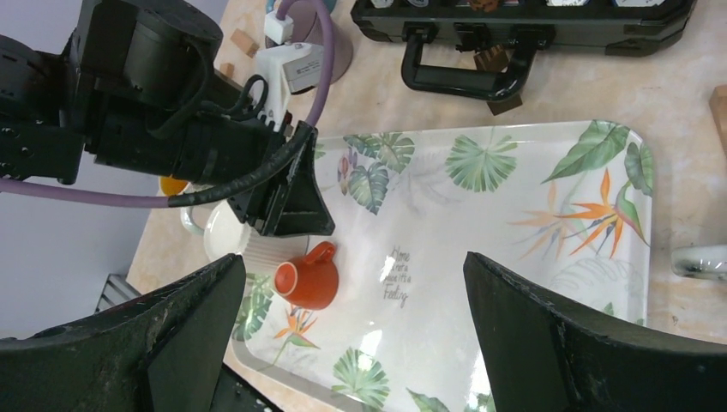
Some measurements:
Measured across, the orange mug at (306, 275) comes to 0.07m.
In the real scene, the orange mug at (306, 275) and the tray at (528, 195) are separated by 0.24m, point to point.
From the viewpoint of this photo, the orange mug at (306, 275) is 0.40m away.
